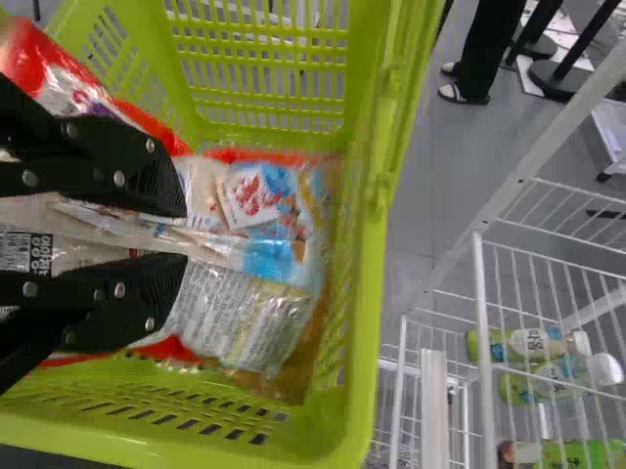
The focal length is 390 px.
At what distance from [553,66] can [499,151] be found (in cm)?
89.7

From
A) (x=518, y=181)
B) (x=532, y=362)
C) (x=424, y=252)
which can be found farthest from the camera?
(x=424, y=252)

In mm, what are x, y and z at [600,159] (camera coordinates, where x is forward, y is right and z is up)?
(1760, 1303, 336)

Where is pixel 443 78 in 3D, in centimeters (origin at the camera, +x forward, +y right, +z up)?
(198.3, 65.2, 79.7)

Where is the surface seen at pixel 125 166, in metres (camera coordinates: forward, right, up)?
(0.137, -0.069, 0.024)

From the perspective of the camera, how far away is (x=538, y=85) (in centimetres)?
206.9

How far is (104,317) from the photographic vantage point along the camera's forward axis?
128 millimetres

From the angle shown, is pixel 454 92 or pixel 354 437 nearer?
pixel 354 437

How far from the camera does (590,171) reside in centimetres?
173.5

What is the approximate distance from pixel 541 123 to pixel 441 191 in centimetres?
81.0

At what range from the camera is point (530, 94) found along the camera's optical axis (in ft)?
6.636

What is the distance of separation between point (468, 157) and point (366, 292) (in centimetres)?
164.7

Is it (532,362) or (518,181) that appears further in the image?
(532,362)

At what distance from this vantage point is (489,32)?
160.4cm

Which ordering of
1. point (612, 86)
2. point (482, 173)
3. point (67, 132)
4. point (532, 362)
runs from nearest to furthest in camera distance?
point (67, 132), point (612, 86), point (532, 362), point (482, 173)

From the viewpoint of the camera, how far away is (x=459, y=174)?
1586 millimetres

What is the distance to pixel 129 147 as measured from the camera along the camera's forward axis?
13.9 cm

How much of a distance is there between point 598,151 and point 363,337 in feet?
6.922

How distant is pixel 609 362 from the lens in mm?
498

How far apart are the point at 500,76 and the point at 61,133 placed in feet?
7.821

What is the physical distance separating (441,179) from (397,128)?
58.04 inches

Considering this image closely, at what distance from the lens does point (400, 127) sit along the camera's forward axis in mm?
166
